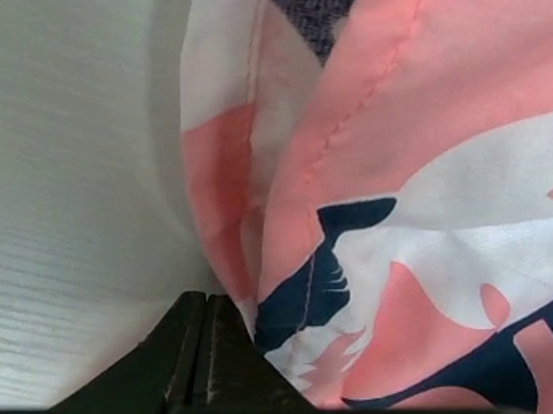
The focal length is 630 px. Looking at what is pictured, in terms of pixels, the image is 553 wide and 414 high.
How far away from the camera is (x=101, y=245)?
0.136 m

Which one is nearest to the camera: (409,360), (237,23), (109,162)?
(237,23)

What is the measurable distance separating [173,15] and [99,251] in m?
0.059

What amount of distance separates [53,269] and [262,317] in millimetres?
49

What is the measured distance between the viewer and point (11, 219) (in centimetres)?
12.7

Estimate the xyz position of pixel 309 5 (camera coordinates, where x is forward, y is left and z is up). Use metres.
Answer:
(0.098, -0.005, 0.031)

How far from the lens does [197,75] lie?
105mm

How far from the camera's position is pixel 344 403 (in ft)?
0.509

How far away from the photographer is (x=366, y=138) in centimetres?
11.0

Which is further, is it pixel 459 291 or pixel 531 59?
pixel 459 291

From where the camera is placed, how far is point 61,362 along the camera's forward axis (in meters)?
0.165

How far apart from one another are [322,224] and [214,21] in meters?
0.043

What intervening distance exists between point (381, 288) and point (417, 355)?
24 millimetres

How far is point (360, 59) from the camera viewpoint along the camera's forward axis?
10.3 cm

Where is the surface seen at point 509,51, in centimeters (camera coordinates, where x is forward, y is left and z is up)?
(10.3, -3.6, 2.4)

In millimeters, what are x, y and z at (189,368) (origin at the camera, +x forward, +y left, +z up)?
(94, 13, -25)

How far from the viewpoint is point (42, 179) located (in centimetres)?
12.1

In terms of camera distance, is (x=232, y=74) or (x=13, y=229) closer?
(x=232, y=74)

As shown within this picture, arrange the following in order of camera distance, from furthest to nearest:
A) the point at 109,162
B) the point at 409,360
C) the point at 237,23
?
1. the point at 409,360
2. the point at 109,162
3. the point at 237,23

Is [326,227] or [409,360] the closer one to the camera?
[326,227]

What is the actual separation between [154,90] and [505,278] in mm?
83

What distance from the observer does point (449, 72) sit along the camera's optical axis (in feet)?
0.342

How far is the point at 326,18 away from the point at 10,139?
0.200ft
